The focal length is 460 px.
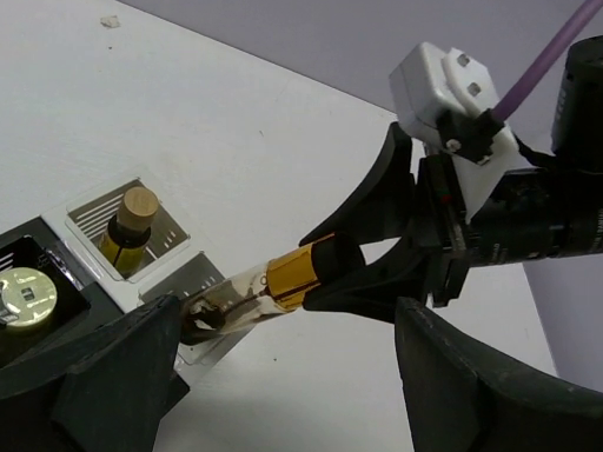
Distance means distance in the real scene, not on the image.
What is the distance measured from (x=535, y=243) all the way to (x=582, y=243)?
0.03 metres

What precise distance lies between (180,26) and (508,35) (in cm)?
55.6

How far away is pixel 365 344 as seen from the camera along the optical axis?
64.0 centimetres

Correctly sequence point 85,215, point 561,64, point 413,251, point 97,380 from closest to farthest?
point 97,380
point 413,251
point 85,215
point 561,64

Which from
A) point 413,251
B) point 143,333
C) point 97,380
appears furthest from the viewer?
point 413,251

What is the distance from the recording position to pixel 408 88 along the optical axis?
216 millimetres

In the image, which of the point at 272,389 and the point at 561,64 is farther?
the point at 561,64

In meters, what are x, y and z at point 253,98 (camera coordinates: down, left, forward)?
(-0.206, 0.077, 0.760)

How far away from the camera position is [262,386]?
53.6 centimetres

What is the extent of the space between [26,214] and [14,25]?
27.5 centimetres

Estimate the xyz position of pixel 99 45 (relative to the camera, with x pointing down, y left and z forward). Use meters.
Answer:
(-0.251, 0.281, 0.654)

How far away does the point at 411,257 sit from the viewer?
24.8 cm

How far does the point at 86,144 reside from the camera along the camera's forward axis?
0.57 meters

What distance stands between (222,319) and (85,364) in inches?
11.05

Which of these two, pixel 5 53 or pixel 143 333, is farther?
pixel 5 53

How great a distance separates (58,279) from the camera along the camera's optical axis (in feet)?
1.20

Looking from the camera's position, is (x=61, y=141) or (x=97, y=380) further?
(x=61, y=141)

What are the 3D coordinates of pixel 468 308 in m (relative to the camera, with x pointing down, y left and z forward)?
(0.142, -0.286, 0.783)

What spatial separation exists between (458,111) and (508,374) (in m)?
0.14

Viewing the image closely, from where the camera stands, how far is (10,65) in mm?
571

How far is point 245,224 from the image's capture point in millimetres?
635

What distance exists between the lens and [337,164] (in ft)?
2.58
